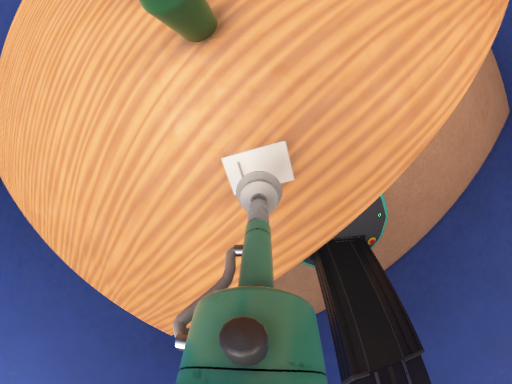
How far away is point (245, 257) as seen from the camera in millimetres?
101

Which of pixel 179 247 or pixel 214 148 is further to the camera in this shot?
pixel 179 247

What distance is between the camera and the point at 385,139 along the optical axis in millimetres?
229

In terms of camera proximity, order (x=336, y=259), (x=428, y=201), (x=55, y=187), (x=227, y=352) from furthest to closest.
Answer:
(x=428, y=201) > (x=336, y=259) > (x=55, y=187) > (x=227, y=352)

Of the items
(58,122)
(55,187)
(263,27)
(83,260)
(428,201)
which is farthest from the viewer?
(428,201)

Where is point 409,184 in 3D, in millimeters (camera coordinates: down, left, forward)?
(-50, -1020, 1032)

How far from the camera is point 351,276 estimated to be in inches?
27.00

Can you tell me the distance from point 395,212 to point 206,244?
1328 mm

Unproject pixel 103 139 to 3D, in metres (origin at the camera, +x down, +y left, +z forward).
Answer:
(-0.082, 0.239, 0.237)

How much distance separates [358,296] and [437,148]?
1.138 m

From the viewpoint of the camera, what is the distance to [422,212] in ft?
3.680

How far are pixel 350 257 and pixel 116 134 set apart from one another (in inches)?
36.31

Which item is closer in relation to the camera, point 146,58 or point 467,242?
point 146,58

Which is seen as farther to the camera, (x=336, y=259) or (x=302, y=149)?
(x=336, y=259)

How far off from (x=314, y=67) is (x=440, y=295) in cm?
162.1

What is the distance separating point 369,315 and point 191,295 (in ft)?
1.916

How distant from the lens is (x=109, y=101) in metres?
0.212

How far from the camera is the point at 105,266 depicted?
1.203ft

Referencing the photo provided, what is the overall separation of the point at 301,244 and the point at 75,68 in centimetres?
49.1

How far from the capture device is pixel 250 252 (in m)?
0.103

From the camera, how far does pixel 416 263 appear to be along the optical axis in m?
1.143

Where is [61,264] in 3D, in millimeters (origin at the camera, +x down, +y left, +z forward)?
(534, 1432, 869)

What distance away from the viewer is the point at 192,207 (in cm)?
28.2
